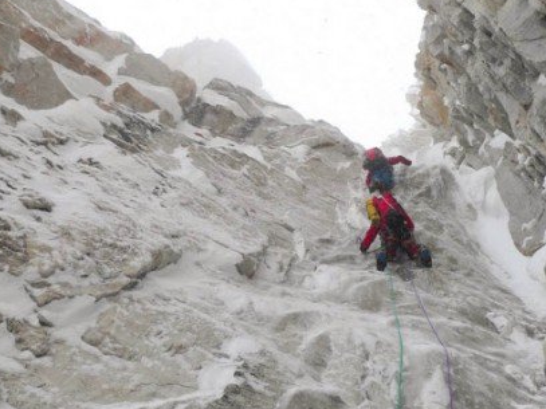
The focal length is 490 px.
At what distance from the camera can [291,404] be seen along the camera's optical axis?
5576 mm

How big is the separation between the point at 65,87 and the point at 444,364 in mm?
11991

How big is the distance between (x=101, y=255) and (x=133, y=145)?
20.6 ft

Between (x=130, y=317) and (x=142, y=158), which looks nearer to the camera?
(x=130, y=317)

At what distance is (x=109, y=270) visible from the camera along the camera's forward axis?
7.35m

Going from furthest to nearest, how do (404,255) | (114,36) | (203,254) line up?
(114,36), (404,255), (203,254)

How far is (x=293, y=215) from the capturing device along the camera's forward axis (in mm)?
13967

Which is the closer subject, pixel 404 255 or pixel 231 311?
pixel 231 311

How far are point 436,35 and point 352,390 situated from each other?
13165 mm

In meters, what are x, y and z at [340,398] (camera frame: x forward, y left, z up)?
(5.75, -0.78, -2.22)

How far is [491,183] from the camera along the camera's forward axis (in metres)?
14.6

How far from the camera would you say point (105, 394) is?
5.45 m

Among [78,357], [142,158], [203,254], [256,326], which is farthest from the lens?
[142,158]

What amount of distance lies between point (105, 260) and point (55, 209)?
1.35 meters

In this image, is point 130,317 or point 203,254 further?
point 203,254

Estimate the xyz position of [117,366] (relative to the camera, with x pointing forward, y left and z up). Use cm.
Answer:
(588, 179, -186)

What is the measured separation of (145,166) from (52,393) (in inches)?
288

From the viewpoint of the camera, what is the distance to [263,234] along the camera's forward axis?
1141 centimetres

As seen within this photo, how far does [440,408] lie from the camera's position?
581 cm

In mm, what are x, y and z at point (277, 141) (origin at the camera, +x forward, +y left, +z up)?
(20539, -185, 2697)

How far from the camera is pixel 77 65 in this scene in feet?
52.6

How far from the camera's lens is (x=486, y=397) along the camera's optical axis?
6.12 metres

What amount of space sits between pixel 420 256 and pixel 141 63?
14208mm
